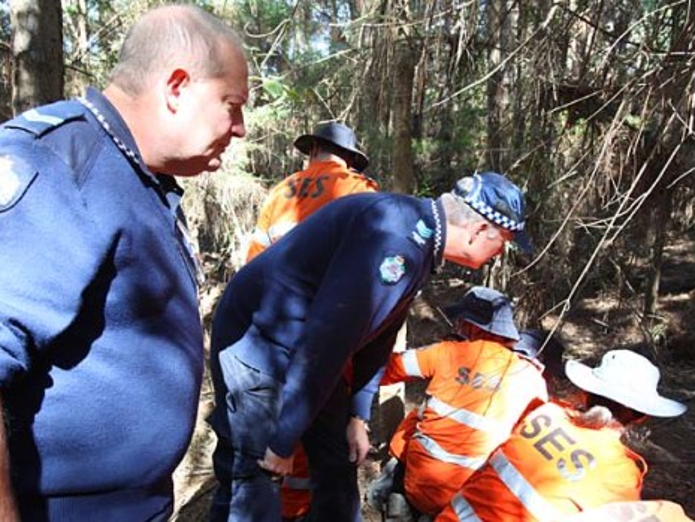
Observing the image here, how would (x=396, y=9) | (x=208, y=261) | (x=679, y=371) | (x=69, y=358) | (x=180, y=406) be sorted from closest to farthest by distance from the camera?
(x=69, y=358) < (x=180, y=406) < (x=396, y=9) < (x=679, y=371) < (x=208, y=261)

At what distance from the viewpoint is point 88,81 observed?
5.45 meters

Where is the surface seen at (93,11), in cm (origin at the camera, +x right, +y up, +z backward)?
(-331, 326, -736)

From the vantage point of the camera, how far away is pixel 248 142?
289 inches

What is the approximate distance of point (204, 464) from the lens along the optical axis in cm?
399

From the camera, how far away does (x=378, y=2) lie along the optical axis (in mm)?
3094

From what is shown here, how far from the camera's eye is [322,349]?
6.42ft

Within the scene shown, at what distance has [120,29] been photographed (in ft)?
21.5

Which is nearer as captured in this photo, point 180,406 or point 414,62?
point 180,406

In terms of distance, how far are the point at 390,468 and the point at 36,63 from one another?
2.97 meters

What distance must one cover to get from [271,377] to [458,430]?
1.19 meters

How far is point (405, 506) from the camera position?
3.28m

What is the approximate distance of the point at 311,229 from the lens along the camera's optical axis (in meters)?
2.22

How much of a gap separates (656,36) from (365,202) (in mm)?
1475

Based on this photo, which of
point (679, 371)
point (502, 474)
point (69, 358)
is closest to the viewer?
point (69, 358)

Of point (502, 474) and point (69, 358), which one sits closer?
point (69, 358)

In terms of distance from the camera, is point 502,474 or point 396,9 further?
point 396,9

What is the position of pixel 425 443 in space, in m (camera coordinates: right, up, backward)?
(0.42, -1.00, -3.06)

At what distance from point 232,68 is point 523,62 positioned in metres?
2.12

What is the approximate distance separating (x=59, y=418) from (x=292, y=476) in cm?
188

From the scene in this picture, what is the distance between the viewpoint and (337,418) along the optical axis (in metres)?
2.57

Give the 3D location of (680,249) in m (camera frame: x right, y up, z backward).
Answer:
(7.07, 0.25, -11.81)

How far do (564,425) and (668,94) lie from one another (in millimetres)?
1443
